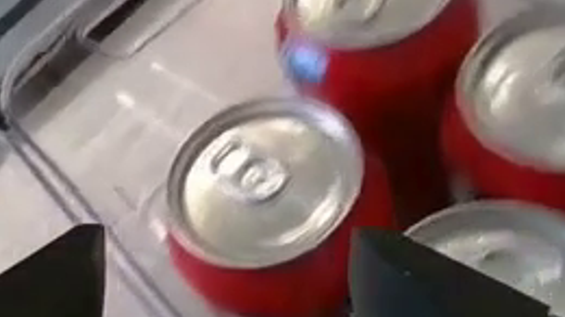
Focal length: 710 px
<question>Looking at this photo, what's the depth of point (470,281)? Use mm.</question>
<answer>88</answer>
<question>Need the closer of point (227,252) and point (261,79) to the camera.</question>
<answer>point (227,252)</answer>
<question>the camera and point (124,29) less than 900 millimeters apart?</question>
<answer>yes</answer>
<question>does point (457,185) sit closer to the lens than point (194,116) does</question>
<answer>yes</answer>
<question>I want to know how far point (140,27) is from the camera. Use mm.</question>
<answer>427</answer>
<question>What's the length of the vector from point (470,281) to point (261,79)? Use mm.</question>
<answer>300</answer>
